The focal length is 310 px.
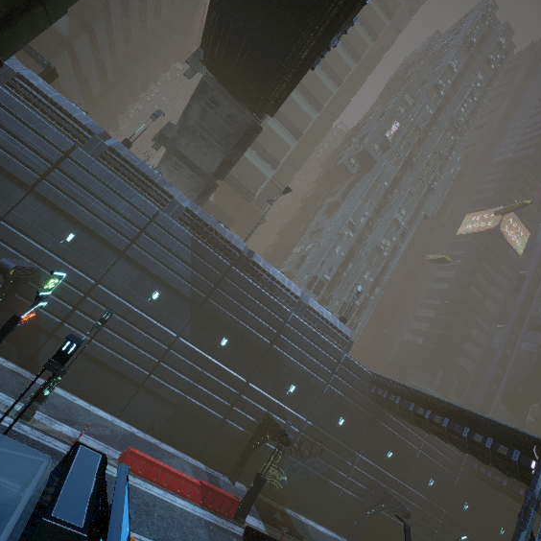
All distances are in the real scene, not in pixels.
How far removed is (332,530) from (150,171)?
30765 mm

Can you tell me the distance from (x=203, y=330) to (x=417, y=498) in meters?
25.0

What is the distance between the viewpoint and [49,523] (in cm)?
370

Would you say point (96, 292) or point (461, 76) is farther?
point (461, 76)

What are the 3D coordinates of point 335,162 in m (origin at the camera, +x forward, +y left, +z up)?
(56.37, -12.03, 20.03)

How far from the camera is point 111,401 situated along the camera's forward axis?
1925cm

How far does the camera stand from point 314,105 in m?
44.7

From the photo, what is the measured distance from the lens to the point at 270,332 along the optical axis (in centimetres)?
2302

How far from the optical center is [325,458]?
24381 mm

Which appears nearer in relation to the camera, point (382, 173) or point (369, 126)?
point (382, 173)

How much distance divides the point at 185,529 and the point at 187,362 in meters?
9.00

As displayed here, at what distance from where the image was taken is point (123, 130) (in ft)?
229

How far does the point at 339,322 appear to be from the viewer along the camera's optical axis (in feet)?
86.5

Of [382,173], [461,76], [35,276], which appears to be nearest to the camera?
[35,276]

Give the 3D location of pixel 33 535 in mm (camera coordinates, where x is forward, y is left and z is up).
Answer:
(3612, 2711, -3030)

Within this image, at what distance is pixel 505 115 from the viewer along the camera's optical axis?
7360 cm

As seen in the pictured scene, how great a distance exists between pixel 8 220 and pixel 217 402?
1681cm

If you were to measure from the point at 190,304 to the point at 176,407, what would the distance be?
6.79 metres

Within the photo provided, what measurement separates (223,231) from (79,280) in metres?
9.68

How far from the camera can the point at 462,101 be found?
51930mm

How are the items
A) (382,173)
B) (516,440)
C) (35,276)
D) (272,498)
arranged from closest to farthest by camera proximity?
1. (516,440)
2. (35,276)
3. (272,498)
4. (382,173)

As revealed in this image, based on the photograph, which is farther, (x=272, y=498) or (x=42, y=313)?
(x=272, y=498)

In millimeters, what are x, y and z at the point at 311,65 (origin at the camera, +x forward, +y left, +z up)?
(15444, -2086, 10447)
